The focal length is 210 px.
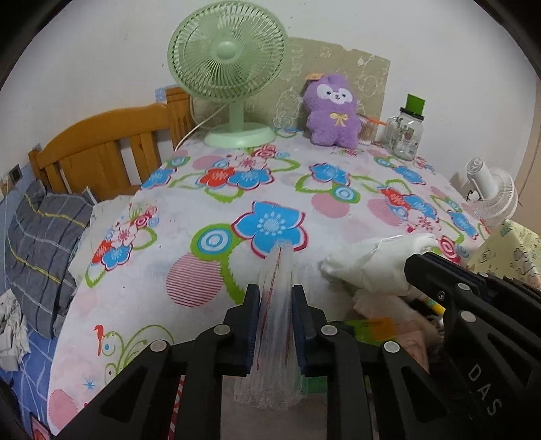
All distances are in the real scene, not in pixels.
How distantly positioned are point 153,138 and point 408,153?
74.0cm

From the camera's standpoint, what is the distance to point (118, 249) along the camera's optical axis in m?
0.20

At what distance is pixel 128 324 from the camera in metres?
0.14

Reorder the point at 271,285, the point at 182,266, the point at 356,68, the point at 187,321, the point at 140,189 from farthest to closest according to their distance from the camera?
the point at 356,68 → the point at 140,189 → the point at 182,266 → the point at 187,321 → the point at 271,285

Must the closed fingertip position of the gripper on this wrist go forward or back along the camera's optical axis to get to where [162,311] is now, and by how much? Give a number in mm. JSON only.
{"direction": "forward", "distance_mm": 23}

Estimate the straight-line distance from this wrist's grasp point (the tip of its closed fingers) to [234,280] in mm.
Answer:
62

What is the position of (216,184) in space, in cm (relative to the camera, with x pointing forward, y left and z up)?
(29.7, 8.4, 7.8)

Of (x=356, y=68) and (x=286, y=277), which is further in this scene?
(x=356, y=68)

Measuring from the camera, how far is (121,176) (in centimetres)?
58.4

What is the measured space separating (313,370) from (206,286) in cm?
13.5

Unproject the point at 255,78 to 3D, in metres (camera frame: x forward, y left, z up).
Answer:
(0.294, 0.031, 0.284)

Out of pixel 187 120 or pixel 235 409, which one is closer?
pixel 235 409

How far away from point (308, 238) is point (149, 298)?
0.569 feet

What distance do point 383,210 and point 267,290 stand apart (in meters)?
0.23

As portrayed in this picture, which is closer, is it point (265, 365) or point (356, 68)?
point (265, 365)

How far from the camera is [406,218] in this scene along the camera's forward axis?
0.859 feet

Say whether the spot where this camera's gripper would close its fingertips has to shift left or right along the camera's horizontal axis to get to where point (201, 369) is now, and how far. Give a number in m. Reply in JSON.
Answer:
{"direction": "left", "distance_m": 0.023}

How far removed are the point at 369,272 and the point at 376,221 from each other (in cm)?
14.6

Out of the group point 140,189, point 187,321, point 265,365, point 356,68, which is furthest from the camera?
point 356,68

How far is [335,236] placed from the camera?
229mm

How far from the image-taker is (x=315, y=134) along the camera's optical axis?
1.435 feet

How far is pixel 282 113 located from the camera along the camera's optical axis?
0.52 meters

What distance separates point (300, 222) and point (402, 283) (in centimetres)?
14.7

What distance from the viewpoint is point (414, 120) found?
0.38m

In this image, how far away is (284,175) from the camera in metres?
0.33

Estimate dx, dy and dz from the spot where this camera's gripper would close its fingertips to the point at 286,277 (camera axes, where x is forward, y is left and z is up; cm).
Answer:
(0.0, -0.9, 0.9)

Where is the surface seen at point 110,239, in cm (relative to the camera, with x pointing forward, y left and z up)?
(20.6, 20.7, -0.3)
